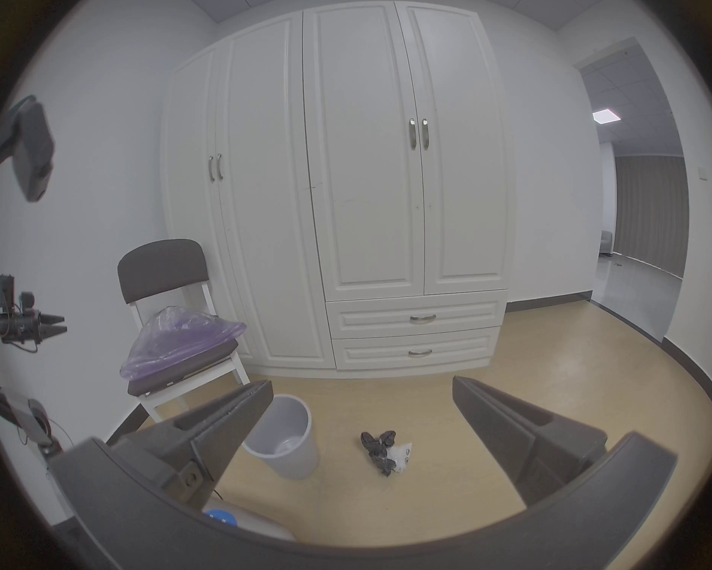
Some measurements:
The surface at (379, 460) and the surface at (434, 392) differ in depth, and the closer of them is the surface at (379, 460).
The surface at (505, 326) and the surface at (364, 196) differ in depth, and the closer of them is the surface at (364, 196).
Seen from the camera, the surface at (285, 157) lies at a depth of 61.3 cm.
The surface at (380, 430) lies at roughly 65.8 cm from the camera.
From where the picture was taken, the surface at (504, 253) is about 67.9 cm away.
